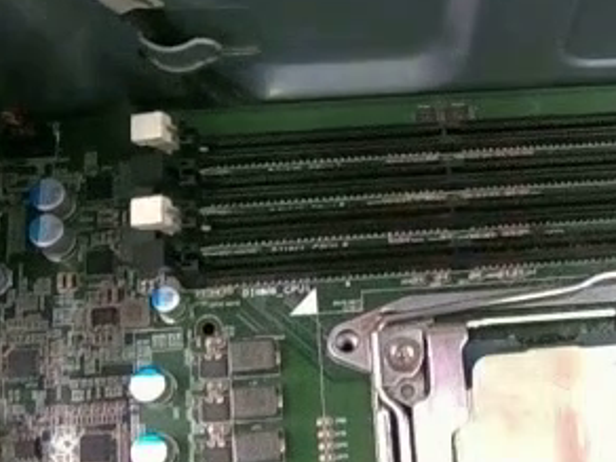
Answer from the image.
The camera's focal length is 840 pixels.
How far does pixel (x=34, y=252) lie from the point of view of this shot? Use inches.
8.2 in, roughly.
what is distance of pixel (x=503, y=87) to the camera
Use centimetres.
Depth: 21.6 cm.
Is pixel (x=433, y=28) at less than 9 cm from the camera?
No.
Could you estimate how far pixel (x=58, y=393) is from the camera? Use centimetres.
The camera is 19.7 cm from pixel (x=58, y=393).
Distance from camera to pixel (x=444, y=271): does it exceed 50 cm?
No.
